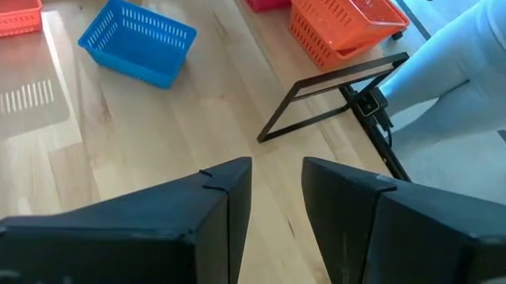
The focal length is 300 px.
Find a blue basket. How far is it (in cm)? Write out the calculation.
Location: (137, 41)
Edges: (123, 73), (148, 10)
Size in the image = sqrt((148 - 123)^2 + (73 - 10)^2) = 68 px
True size ≈ 12.2 cm
Depth = focal length * true size / size in the image = 300 * 12.2 / 68 = 53.8 cm
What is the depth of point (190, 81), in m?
0.551
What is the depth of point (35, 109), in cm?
45.9
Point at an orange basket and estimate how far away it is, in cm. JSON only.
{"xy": [327, 58], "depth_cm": 39.6}
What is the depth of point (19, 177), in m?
0.413
